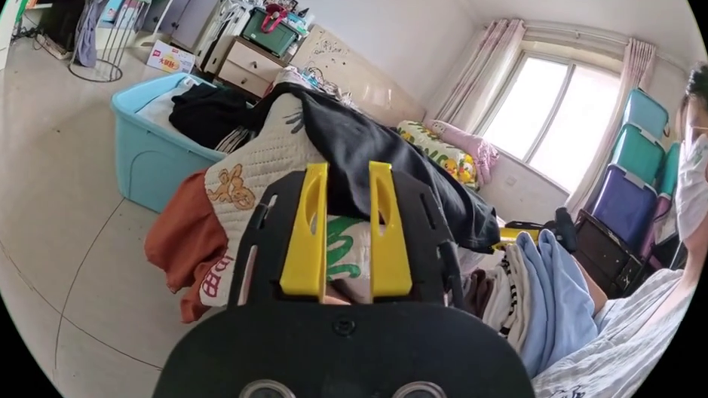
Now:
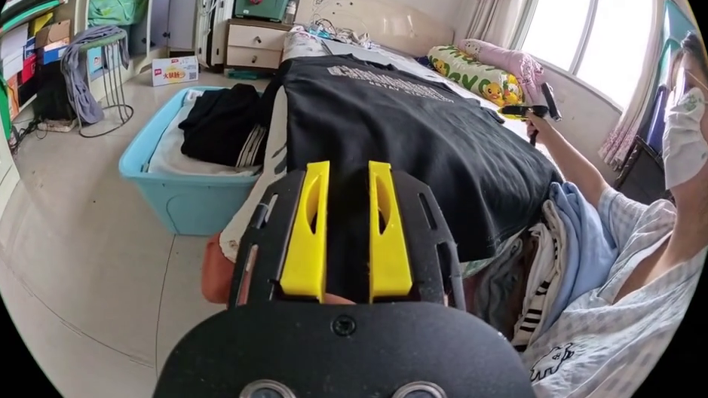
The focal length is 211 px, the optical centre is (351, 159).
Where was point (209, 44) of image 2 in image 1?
[210, 51]
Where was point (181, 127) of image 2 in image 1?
[174, 99]
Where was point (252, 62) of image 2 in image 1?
[241, 83]
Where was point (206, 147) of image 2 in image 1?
[192, 124]
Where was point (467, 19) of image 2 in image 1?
[439, 105]
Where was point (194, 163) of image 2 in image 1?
[176, 133]
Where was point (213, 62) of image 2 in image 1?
[207, 68]
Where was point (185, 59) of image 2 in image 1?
[185, 54]
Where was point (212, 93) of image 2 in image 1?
[208, 86]
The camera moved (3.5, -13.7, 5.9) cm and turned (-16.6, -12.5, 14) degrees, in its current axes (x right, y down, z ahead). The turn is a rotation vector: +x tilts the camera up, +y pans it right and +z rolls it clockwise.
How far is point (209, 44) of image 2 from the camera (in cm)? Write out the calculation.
In image 1: (210, 51)
Lens distortion: too large to triangulate
Estimated depth: about 176.9 cm
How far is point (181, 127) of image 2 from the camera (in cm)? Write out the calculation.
In image 1: (174, 99)
Lens distortion: too large to triangulate
Estimated depth: about 60.3 cm
